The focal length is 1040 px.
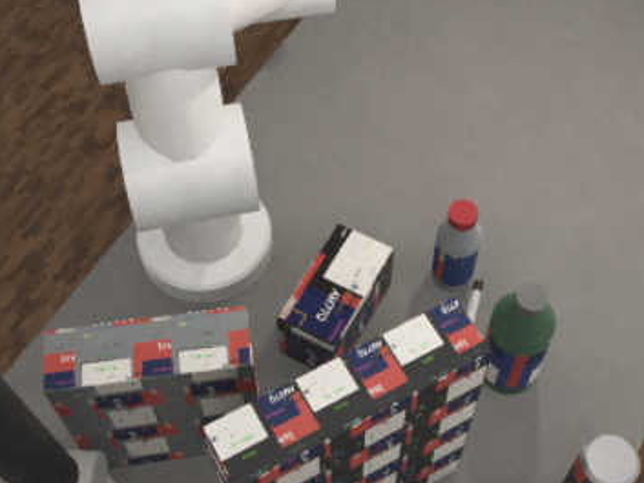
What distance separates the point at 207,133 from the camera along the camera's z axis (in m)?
0.971

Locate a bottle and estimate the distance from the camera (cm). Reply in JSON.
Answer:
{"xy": [519, 338], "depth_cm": 96.5}

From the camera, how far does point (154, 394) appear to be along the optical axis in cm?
89.8

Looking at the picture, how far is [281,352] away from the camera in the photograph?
43.06 inches

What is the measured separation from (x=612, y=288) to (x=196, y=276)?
45.2 centimetres

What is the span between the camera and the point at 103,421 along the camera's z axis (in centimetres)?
93.5

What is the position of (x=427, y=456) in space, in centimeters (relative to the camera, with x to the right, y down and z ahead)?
(9.5, 19.4, 93.4)

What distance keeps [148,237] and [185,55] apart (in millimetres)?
285

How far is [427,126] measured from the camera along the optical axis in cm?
124.4

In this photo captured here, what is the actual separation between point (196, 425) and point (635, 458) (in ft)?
1.308

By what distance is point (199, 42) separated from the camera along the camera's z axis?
894 mm

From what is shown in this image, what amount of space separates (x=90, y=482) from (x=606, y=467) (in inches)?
17.37

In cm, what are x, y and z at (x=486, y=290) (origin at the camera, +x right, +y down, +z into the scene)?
(17.9, 5.4, 113.0)

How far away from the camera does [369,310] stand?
1.091 m

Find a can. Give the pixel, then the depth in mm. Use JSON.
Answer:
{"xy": [597, 480], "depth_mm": 884}

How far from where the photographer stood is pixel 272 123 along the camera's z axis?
4.099 ft
